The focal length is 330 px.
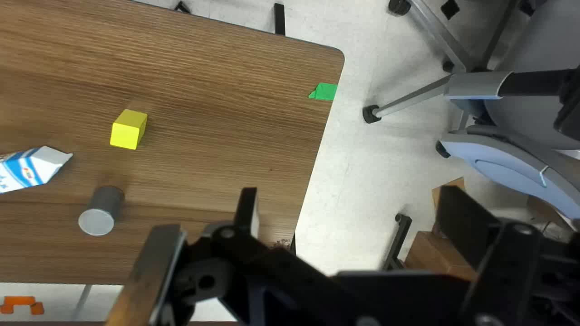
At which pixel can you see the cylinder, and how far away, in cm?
(100, 211), 42.9 cm

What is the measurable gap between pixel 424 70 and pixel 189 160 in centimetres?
105.9

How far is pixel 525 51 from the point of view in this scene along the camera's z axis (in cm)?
75.9

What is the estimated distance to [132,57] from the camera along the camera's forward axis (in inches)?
16.34

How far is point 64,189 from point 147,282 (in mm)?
471

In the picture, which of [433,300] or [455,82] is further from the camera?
[455,82]

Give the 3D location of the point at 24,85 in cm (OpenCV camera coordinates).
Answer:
(-32.6, -9.6, 40.7)

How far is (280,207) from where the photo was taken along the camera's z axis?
0.55 meters

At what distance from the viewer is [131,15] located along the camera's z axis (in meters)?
0.40

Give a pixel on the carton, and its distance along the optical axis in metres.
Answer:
[29, 169], 0.408 metres

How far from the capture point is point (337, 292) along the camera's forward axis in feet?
0.26

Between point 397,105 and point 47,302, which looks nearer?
point 397,105

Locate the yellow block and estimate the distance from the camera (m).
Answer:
(128, 130), 0.386 m

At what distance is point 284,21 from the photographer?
108.1cm

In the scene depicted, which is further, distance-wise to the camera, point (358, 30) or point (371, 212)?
point (371, 212)

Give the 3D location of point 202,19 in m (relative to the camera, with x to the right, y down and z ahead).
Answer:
(-0.110, -0.179, 0.411)

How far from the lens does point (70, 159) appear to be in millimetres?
455

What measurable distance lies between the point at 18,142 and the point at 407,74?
117.4 cm

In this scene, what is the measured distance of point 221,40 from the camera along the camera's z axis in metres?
0.42

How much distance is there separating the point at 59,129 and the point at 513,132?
827 millimetres
